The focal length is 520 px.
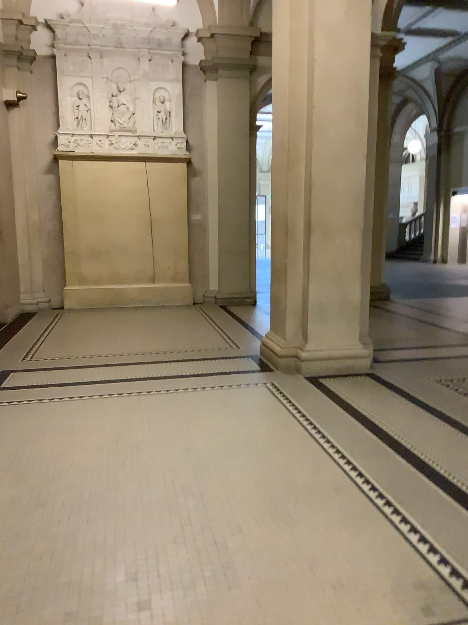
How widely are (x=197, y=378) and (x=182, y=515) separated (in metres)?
2.33

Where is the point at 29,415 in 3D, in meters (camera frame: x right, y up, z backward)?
(-1.56, -0.79, -3.93)

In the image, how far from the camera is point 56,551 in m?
2.27

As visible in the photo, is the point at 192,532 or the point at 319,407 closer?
the point at 192,532

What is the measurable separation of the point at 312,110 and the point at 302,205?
0.86m

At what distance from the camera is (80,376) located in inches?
188

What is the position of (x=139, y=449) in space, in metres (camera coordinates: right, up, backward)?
(-0.61, -0.88, -3.31)

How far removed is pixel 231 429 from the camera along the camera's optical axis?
363cm

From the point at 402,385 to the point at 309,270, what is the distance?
1342 mm

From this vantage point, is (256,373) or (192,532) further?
(256,373)

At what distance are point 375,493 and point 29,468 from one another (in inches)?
77.7

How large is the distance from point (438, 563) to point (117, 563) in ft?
4.43

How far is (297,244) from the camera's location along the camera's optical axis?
4742mm

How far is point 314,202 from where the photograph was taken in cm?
483

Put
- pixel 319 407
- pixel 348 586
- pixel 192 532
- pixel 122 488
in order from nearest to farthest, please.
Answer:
pixel 348 586 < pixel 192 532 < pixel 122 488 < pixel 319 407

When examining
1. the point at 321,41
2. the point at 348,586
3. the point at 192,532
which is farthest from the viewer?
the point at 321,41

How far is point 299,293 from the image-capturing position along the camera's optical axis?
4.89 meters

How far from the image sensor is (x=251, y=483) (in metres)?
2.87

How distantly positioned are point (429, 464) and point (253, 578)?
147 centimetres

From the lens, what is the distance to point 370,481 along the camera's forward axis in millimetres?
2877

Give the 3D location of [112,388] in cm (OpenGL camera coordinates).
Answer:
(-108, -68, -455)

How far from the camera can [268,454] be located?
3.23m
